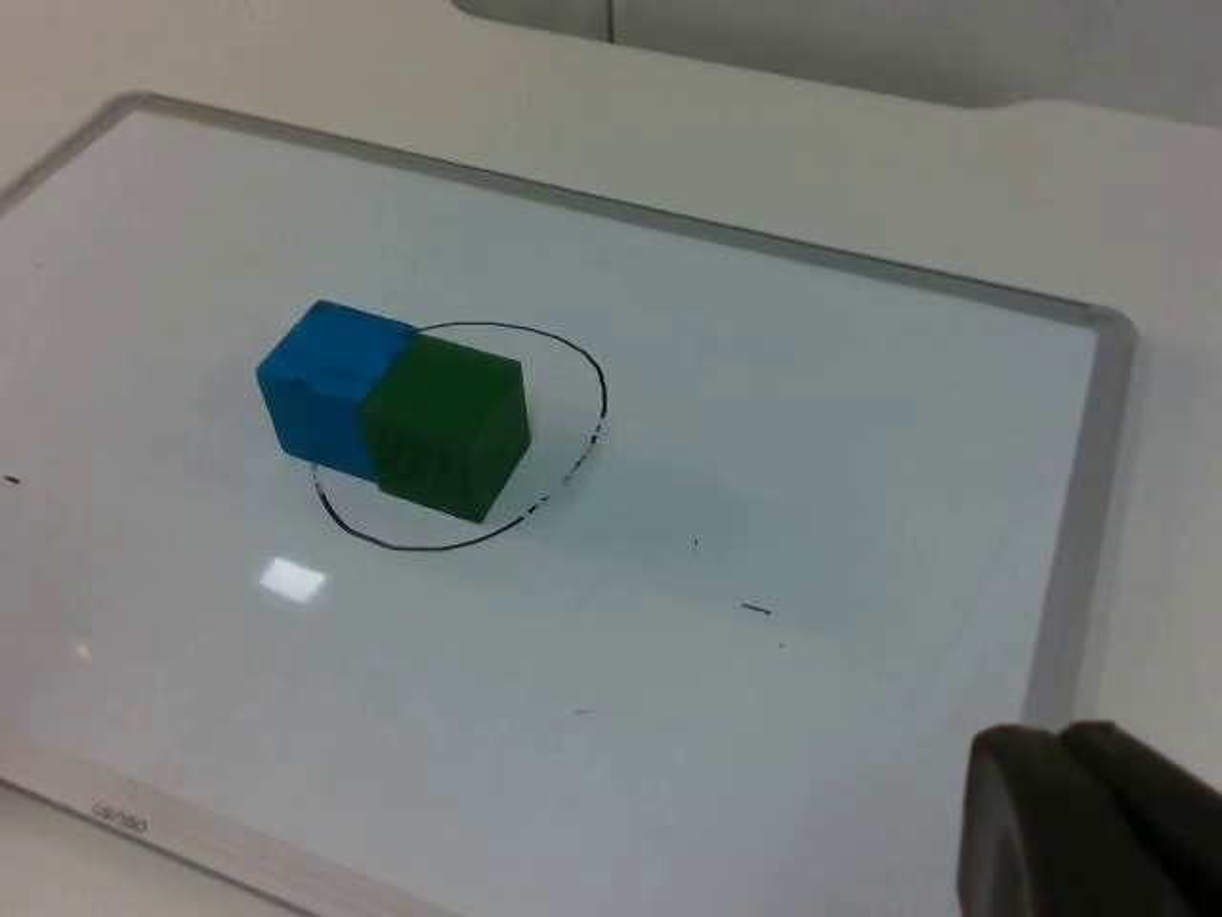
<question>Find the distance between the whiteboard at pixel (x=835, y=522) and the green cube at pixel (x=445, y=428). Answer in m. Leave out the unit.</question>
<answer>0.160</answer>
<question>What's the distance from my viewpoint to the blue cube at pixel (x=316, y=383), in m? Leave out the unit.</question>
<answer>0.456</answer>
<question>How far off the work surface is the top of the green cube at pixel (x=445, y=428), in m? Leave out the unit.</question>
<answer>0.051</answer>
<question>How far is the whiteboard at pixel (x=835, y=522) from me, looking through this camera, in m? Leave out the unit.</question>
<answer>0.469</answer>
